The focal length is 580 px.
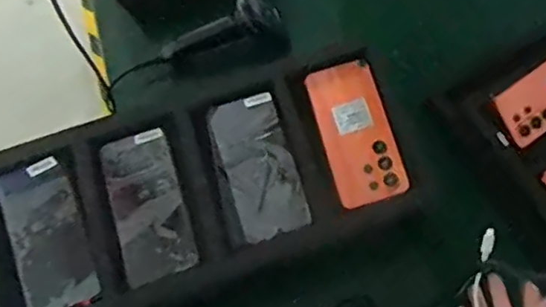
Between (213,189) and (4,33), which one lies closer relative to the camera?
(213,189)

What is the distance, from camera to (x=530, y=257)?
0.675 meters

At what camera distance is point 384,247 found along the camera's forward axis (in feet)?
2.250

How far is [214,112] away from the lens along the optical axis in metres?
0.691

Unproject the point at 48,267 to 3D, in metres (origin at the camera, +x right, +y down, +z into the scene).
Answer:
(-0.232, 0.120, 0.661)

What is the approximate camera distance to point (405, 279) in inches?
26.74

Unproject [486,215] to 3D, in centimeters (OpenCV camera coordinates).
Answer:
(26.3, 7.7, 68.8)

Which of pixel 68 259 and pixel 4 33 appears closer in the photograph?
pixel 68 259

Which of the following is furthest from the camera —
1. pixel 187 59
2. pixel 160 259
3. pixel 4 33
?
pixel 4 33

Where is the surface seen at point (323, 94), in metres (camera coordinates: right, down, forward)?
(0.059, -0.069, 0.677)

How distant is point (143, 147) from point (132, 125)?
2.8 cm

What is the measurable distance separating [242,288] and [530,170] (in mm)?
387

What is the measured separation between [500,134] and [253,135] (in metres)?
0.317

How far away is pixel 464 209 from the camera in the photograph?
684 mm

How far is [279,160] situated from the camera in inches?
26.06

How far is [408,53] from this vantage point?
74.3 cm

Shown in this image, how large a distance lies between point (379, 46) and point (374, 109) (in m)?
0.126

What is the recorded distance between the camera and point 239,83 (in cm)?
69.4

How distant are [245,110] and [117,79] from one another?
26.4 cm

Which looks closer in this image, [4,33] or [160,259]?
[160,259]

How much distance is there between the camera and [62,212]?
68.4 centimetres

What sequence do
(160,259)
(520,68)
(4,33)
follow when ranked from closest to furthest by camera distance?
(160,259) < (520,68) < (4,33)

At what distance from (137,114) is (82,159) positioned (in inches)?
2.97
